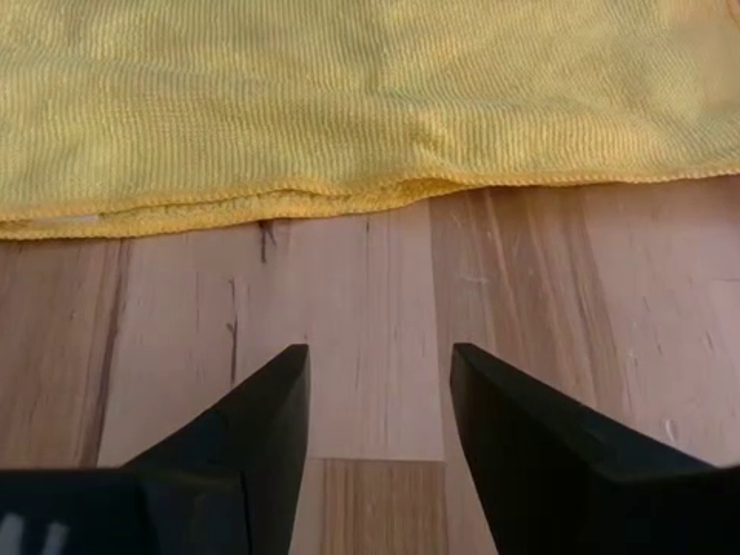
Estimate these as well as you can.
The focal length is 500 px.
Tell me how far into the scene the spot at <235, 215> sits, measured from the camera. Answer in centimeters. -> 15.3 cm
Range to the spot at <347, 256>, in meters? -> 0.154 m
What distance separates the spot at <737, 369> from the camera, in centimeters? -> 15.4 cm
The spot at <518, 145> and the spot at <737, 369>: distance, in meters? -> 0.093 m
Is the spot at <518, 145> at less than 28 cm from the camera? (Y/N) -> Y
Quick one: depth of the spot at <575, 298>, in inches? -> 6.2 in
